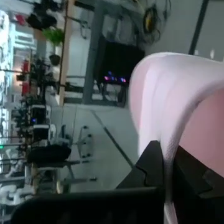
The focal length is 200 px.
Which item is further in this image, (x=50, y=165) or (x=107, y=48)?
(x=50, y=165)

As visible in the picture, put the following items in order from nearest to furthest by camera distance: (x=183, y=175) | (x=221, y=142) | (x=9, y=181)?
1. (x=183, y=175)
2. (x=221, y=142)
3. (x=9, y=181)

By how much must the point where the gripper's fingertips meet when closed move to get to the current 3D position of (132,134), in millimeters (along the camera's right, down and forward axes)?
(237, 256, 2401)

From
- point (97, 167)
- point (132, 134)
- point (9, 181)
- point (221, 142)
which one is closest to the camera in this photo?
point (221, 142)

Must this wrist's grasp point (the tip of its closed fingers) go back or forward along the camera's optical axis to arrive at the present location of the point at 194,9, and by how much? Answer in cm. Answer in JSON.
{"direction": "forward", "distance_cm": 149.3}

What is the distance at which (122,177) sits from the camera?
271.8 centimetres

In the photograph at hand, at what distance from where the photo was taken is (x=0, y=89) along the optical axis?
4.372m

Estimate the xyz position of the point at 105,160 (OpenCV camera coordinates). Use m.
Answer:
(-0.081, 0.777, 3.257)

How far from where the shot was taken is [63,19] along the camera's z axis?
2.269 meters

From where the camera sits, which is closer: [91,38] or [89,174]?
[91,38]

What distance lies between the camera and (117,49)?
2229mm

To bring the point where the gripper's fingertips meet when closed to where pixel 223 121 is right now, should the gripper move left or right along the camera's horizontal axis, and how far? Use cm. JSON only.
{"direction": "right", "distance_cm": 5.6}

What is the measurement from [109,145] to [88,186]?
1097 mm

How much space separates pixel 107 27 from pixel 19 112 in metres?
2.938

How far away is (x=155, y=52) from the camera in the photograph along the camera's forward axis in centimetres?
208.7

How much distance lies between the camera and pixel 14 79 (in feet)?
14.479

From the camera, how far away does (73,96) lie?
8.455 ft

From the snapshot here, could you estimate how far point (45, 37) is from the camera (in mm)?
2291

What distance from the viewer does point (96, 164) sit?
3.599m

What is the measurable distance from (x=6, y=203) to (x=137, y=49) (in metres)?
2.734

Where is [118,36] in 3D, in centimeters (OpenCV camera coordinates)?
(8.9, -93.1, 250.7)

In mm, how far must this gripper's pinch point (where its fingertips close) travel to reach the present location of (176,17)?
2011

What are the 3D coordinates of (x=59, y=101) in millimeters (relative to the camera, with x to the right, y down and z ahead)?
(-580, -123, 2421)

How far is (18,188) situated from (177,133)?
349.5cm

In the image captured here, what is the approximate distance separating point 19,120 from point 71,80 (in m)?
2.168

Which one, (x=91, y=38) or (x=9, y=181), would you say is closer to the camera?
(x=91, y=38)
